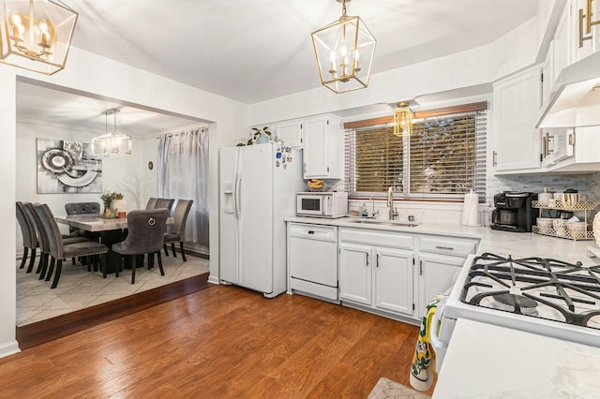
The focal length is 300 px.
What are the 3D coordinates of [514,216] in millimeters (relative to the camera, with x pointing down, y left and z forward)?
(142, -1756, 2473)

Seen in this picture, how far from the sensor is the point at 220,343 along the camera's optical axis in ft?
7.93

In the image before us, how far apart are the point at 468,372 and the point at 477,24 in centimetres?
258

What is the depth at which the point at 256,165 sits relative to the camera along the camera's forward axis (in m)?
3.44

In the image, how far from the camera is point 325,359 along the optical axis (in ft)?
7.18

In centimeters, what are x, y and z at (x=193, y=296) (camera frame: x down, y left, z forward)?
(110, 121, 343)

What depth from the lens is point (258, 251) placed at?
3471mm

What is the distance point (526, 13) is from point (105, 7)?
2947 mm

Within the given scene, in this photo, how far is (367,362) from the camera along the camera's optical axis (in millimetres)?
2141

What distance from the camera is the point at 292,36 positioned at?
244 cm

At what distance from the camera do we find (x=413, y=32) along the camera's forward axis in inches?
94.3

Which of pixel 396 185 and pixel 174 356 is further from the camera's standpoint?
pixel 396 185

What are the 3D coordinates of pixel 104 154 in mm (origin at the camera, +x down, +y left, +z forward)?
(-744, 3197, 4934)

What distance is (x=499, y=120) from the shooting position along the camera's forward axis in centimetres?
248

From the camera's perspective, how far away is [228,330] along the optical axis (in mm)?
2633

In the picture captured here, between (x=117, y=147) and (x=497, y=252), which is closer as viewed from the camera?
(x=497, y=252)

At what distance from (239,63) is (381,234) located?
2145mm

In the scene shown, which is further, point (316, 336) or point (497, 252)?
point (316, 336)

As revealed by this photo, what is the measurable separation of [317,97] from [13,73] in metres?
2.74

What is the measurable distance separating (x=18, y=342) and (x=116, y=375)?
3.52 feet

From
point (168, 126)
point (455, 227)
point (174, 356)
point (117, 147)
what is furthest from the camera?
point (168, 126)

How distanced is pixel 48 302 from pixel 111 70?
2.48 metres

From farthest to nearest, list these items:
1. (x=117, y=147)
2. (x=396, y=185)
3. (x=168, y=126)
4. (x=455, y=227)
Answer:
(x=168, y=126) → (x=117, y=147) → (x=396, y=185) → (x=455, y=227)
